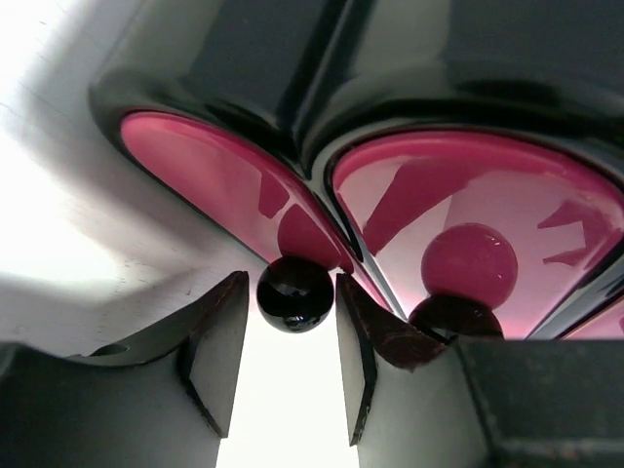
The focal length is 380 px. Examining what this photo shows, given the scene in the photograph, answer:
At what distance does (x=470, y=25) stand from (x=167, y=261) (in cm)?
11.5

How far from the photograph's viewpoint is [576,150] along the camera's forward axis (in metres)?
0.05

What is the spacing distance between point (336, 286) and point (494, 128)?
0.278 feet

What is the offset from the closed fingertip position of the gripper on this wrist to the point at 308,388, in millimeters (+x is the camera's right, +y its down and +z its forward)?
(8, 96, 135)

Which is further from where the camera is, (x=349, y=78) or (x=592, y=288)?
(x=592, y=288)

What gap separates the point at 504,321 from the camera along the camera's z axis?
0.12 m

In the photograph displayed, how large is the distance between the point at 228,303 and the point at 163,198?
4.4 cm

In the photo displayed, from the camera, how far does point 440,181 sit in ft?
0.22

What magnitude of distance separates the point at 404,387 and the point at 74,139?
9.9 cm

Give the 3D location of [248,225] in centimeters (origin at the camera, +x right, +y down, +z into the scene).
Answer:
(-1.9, -0.4, 12.6)

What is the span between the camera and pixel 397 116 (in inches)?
2.32

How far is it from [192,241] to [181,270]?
12 mm

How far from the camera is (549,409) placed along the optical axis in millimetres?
30

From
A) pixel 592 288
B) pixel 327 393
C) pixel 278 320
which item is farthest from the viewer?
pixel 327 393

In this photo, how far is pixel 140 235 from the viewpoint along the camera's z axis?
0.403 feet

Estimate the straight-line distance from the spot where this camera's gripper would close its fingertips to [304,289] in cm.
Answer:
1.5

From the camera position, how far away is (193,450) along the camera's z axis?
8.0 cm

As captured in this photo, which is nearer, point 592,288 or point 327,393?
point 592,288

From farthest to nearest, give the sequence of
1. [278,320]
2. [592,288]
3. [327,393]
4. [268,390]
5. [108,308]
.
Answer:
1. [327,393]
2. [268,390]
3. [278,320]
4. [108,308]
5. [592,288]

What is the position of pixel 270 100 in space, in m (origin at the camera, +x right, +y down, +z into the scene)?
(-0.006, -0.025, 0.069)

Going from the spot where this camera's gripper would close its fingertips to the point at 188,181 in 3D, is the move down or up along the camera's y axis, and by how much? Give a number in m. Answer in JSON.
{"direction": "up", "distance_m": 0.032}

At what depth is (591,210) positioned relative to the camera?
0.197 feet

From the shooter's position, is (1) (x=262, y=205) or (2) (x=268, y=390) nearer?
(1) (x=262, y=205)

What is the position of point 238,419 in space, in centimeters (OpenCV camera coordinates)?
(-3.5, 9.7, 20.2)

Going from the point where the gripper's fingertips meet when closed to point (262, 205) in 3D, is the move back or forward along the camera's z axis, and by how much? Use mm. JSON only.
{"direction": "back", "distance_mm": 45}

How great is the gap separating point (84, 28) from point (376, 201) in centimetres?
8.5

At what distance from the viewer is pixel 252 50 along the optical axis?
72 mm
